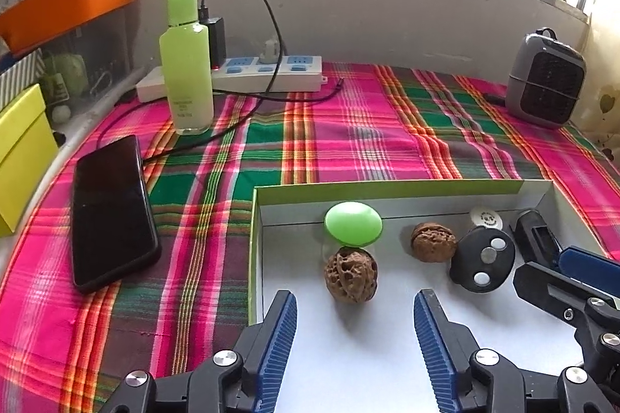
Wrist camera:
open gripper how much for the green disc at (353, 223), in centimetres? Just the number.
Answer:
3.2
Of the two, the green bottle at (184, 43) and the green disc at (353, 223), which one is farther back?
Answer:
green bottle
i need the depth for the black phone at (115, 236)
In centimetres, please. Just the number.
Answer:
17.0
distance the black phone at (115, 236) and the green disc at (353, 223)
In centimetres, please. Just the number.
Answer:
16.7
